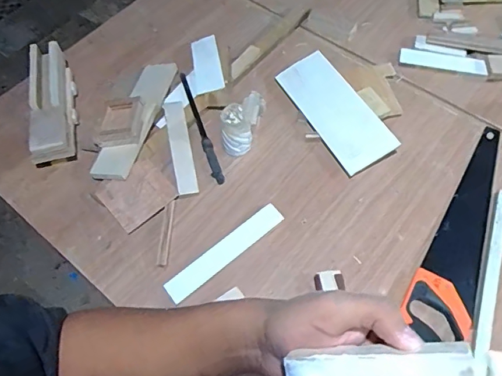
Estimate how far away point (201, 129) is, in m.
0.992
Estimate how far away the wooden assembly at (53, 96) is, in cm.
100.7
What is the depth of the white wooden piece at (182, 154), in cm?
95.0
